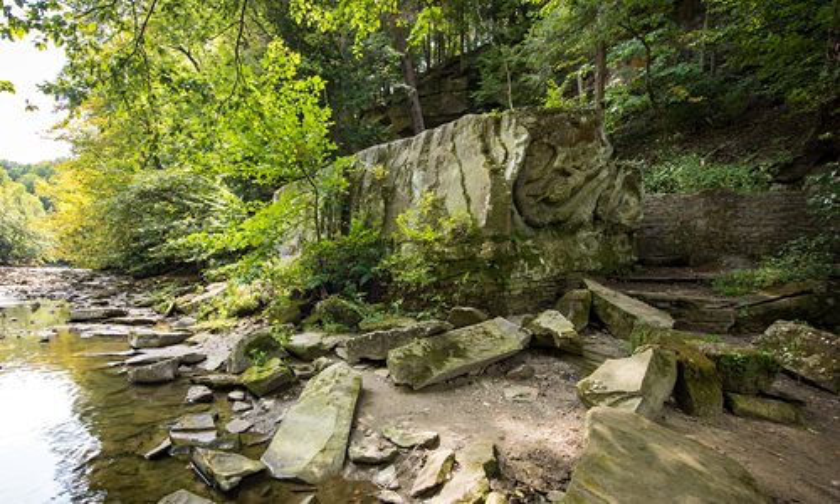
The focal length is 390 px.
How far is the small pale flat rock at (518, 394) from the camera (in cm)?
391.6
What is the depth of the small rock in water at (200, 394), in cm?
439.5
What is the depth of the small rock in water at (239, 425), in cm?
376.6
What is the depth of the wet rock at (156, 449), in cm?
328.7
